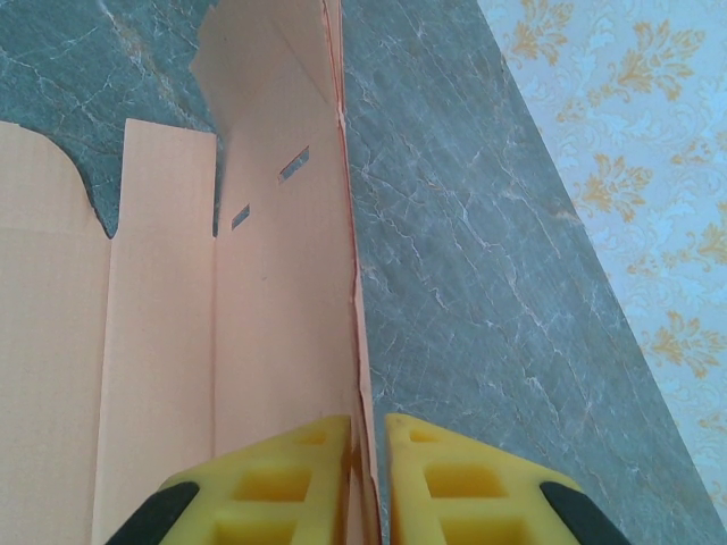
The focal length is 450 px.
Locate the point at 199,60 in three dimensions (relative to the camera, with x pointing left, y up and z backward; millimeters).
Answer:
(81, 99, -210)

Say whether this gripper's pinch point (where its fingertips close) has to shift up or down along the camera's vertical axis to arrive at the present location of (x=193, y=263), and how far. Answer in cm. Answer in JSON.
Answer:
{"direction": "up", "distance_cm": 3.7}

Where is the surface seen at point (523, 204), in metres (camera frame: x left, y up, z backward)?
(-0.121, 0.050, -0.345)

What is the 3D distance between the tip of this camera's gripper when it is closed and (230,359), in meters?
0.094

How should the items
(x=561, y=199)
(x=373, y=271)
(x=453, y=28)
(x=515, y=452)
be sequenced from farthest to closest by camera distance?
(x=561, y=199) > (x=453, y=28) > (x=515, y=452) > (x=373, y=271)

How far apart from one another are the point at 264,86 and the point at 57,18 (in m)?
0.102

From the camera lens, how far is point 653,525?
1.076 feet

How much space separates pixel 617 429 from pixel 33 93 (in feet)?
1.334

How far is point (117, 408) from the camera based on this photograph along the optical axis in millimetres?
158

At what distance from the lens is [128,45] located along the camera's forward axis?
0.650 feet

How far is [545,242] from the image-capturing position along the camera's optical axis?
0.348 m

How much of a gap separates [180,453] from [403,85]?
25.5 cm

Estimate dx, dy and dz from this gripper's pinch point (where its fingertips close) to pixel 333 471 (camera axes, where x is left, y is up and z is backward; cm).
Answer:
(0.6, 0.4, 2.6)

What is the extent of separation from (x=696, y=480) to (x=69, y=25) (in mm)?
540

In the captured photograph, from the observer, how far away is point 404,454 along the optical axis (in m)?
0.072

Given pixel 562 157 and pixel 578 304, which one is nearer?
pixel 578 304

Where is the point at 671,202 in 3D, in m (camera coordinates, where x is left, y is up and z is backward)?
(-0.234, 0.051, -0.339)

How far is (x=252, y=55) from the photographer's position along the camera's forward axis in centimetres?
16.7

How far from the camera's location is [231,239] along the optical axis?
18.2cm

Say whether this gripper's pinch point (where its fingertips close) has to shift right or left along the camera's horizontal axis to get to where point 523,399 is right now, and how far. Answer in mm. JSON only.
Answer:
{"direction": "right", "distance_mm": 99}

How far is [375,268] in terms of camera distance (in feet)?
0.801

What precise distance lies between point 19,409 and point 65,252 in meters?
0.055

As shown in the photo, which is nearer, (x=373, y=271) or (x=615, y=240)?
(x=373, y=271)

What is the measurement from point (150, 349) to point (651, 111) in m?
0.368

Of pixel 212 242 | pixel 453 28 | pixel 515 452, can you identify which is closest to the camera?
pixel 212 242

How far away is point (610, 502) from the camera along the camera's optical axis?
306 mm

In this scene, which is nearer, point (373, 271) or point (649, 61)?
point (373, 271)
